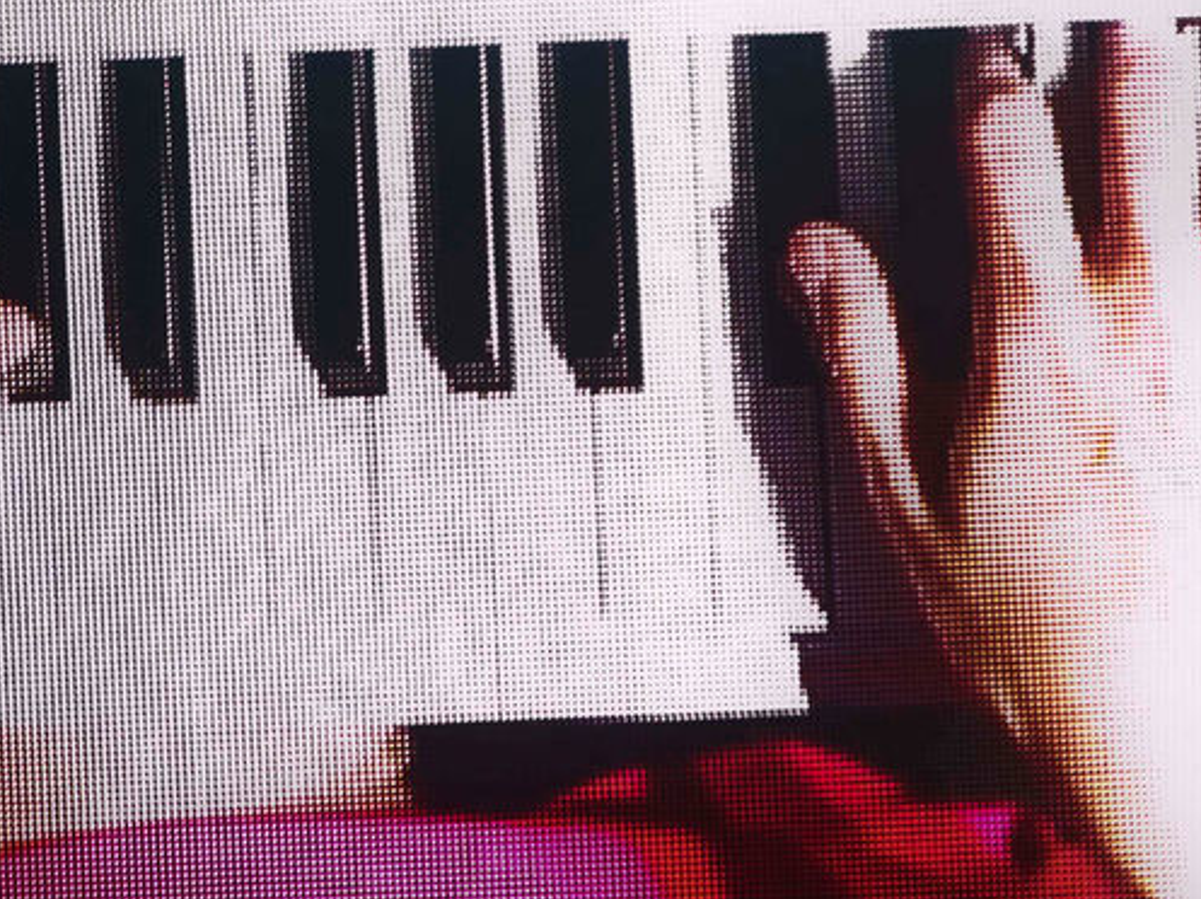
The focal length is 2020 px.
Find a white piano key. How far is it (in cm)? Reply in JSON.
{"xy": [426, 462], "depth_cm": 45.6}
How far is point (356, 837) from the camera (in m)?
0.457
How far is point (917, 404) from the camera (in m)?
0.460
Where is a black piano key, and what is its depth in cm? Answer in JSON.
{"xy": [590, 211], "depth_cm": 45.9}
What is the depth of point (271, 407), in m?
0.457
